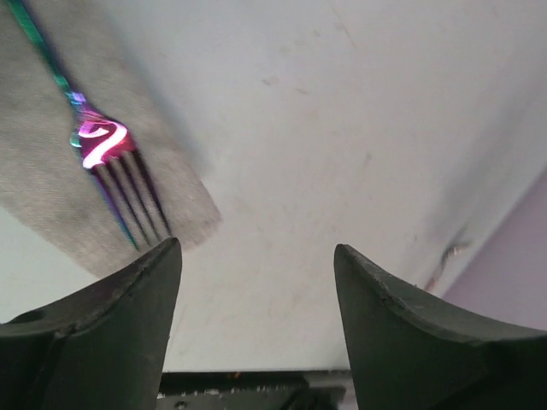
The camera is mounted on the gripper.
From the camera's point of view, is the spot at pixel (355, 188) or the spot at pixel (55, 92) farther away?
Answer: the spot at pixel (355, 188)
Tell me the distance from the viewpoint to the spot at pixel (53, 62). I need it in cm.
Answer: 13.8 cm
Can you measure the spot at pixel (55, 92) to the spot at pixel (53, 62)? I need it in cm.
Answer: 1.1 cm
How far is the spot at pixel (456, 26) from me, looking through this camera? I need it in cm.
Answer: 33.2 cm
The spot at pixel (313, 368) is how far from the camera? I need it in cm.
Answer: 56.2 cm
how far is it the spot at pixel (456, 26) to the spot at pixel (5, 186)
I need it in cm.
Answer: 36.5 cm
